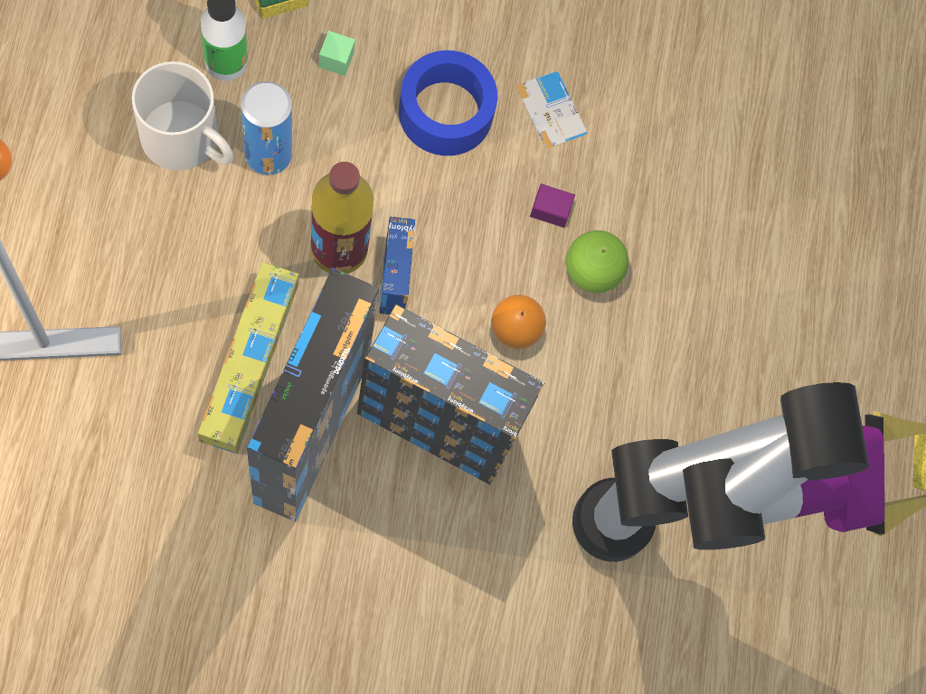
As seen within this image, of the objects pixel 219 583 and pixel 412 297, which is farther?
pixel 412 297

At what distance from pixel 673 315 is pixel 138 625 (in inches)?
26.38

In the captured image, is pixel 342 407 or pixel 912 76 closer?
pixel 342 407

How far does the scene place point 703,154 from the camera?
73.36 inches

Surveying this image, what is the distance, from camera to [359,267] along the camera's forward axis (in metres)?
1.779

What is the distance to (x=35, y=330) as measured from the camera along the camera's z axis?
64.83 inches

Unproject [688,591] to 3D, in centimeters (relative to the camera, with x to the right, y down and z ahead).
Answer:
(24.0, 26.0, 170.8)

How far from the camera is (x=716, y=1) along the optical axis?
6.317ft

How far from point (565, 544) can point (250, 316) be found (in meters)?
0.414

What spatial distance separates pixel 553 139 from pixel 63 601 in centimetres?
74.5

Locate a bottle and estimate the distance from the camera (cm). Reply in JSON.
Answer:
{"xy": [224, 40], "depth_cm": 174.1}

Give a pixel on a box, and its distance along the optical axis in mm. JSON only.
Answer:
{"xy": [397, 264], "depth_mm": 1713}

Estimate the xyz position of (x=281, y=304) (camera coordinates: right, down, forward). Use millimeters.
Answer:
(-194, -45, 1720)

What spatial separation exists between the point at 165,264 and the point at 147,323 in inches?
2.75

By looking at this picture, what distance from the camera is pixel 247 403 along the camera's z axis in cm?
168.4

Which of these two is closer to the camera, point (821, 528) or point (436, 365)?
point (436, 365)

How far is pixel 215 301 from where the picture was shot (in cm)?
175.2

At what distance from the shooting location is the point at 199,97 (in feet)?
5.865

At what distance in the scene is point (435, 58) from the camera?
1.812 meters
